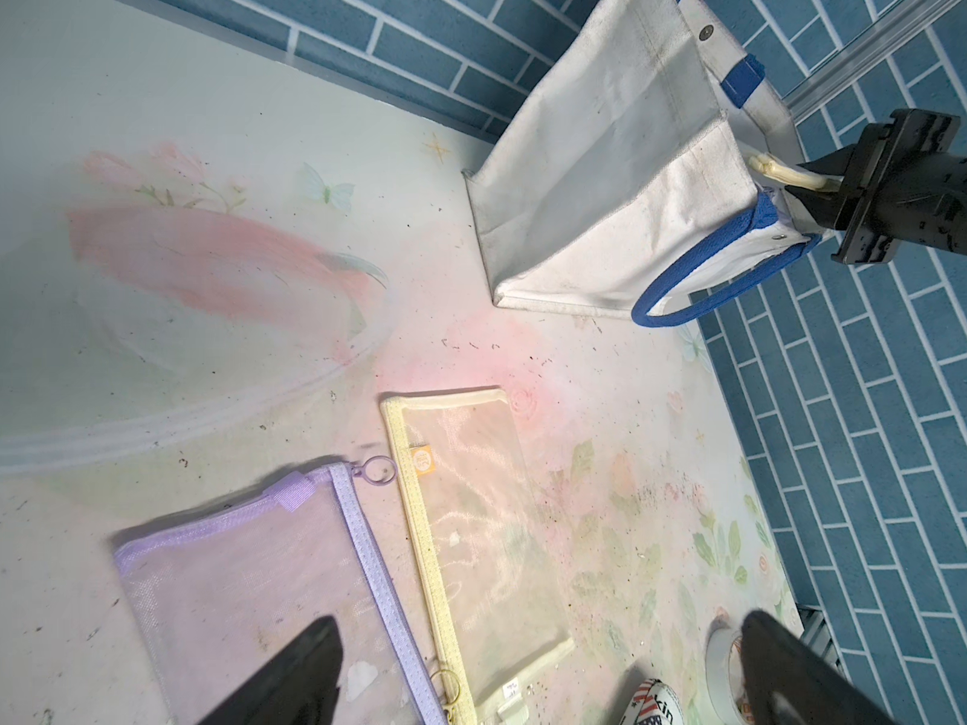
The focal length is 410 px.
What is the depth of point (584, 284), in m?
0.424
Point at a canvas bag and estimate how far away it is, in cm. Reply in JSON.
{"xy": [624, 209], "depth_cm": 33.0}
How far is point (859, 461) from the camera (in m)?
0.631
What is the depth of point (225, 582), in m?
0.230
